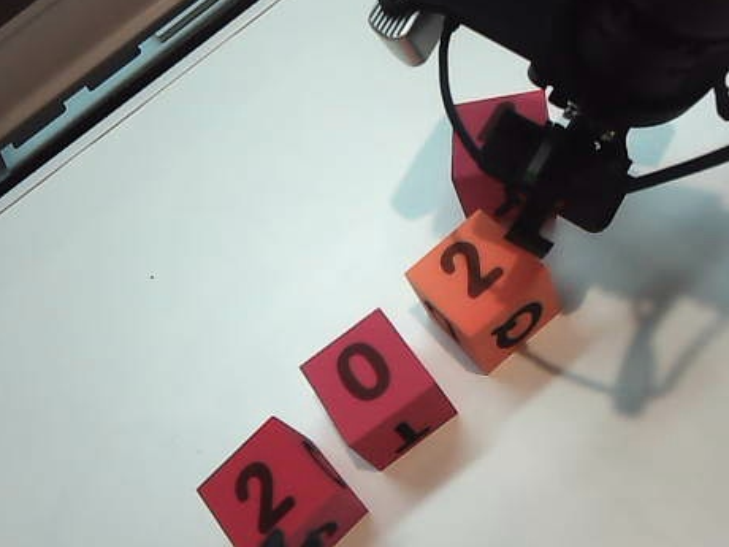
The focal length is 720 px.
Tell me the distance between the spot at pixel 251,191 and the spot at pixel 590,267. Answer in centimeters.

22.9 cm.

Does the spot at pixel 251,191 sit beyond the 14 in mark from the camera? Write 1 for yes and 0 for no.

1

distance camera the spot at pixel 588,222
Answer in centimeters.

29.1 cm.

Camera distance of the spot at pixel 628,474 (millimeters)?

333 mm.

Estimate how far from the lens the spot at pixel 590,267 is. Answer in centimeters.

38.5 cm.

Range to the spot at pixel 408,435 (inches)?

14.0 in.

